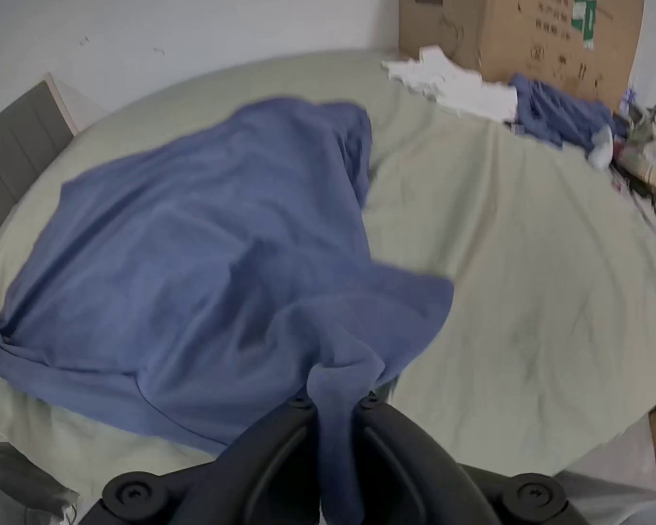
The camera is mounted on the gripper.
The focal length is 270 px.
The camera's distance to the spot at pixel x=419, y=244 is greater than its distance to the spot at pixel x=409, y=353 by 6.4 cm.
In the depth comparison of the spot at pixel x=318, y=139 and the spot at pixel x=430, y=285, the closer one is the spot at pixel x=430, y=285.
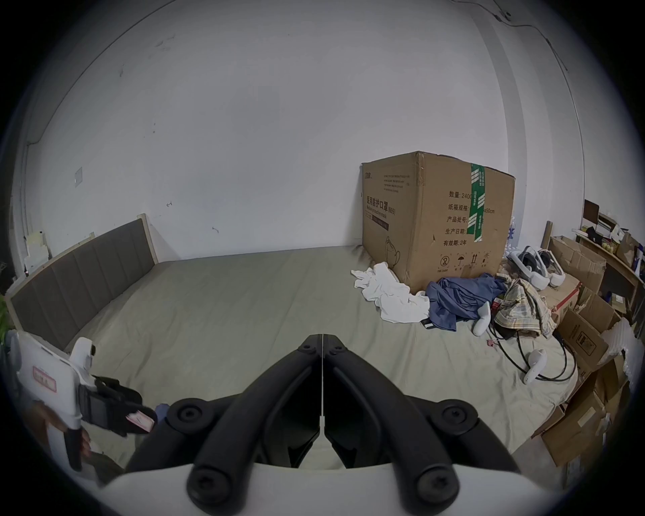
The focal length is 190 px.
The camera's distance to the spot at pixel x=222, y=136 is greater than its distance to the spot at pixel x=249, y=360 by 45.0 cm.
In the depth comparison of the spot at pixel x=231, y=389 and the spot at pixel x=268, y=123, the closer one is the spot at pixel x=231, y=389.
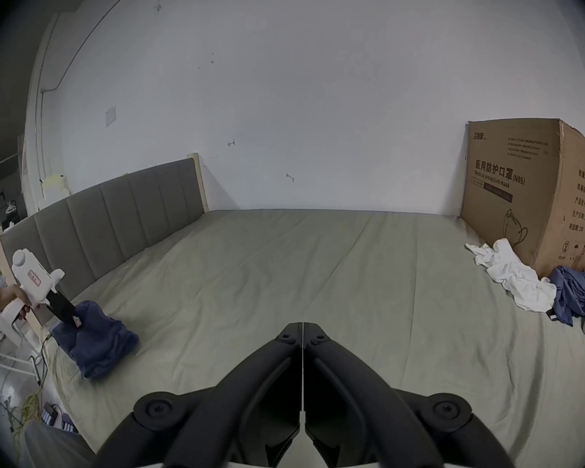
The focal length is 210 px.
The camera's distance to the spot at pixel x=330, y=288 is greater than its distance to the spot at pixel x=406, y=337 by 16.2 cm.
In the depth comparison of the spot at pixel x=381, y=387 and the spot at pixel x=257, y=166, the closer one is the spot at pixel x=381, y=387.
